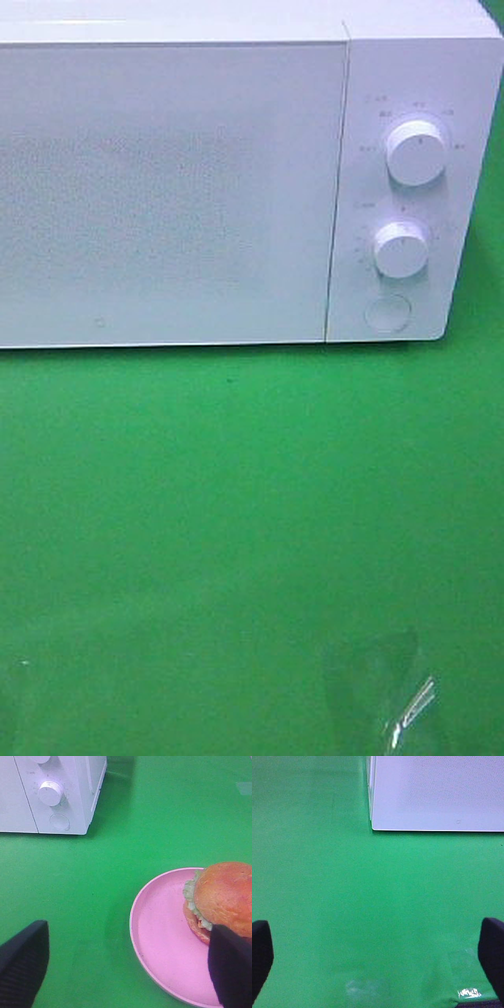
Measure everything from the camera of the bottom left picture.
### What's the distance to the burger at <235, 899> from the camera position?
30 cm.

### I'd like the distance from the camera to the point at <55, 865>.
48 cm.

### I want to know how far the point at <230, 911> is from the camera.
30 cm.

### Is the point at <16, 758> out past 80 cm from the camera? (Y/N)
N.

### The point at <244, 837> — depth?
51 cm.

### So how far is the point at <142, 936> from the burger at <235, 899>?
14 cm.

